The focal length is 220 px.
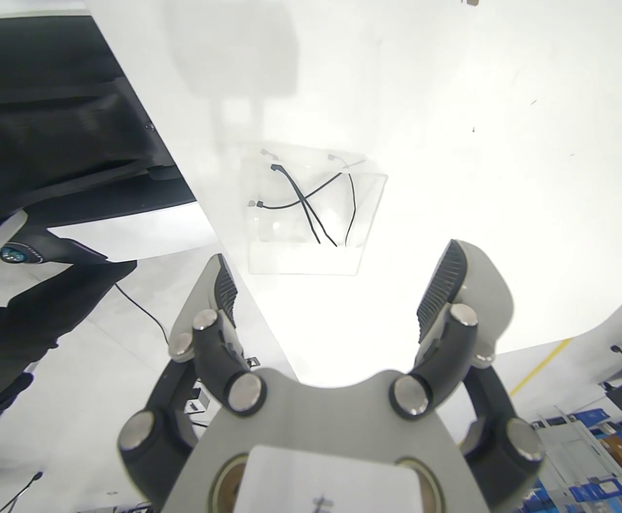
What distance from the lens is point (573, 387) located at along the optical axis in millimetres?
2667

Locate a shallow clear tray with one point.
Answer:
(369, 213)

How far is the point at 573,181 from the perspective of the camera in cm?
21.6

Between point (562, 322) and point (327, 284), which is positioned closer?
point (327, 284)

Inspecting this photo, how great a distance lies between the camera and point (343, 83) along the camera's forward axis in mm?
146

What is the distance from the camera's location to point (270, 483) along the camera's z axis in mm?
42

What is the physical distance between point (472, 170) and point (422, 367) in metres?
0.19

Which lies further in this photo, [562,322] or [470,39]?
[562,322]

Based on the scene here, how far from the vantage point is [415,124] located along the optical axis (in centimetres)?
16.7

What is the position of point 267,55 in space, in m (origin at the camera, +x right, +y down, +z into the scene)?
(-0.038, -0.113, 0.132)

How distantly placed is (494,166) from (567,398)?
4.63m

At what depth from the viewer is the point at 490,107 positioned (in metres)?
0.17

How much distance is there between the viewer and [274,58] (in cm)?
13.4

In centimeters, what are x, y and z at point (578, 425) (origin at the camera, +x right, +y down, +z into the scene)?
(359.2, 267.7, 308.2)

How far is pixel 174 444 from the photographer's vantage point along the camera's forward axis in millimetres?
61

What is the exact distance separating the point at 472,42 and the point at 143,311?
1.52 meters

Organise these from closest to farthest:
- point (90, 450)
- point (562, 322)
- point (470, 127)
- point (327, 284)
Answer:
point (470, 127) < point (327, 284) < point (562, 322) < point (90, 450)

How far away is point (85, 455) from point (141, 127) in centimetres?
308.8
